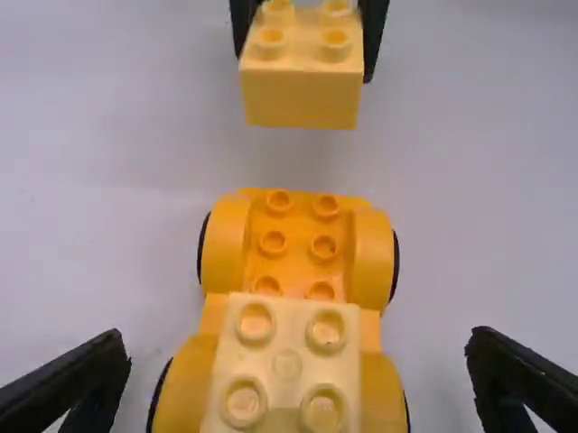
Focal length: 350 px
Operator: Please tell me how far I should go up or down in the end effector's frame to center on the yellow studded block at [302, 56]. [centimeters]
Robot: You'd move 7.1 cm up.
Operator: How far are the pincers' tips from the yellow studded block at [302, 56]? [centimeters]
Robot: 7.7 cm, roughly.
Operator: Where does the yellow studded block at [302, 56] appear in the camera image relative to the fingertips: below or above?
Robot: The yellow studded block at [302, 56] appears above the fingertips in the camera image.
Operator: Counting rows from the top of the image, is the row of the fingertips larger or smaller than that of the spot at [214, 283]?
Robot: The row number is larger for the fingertips.
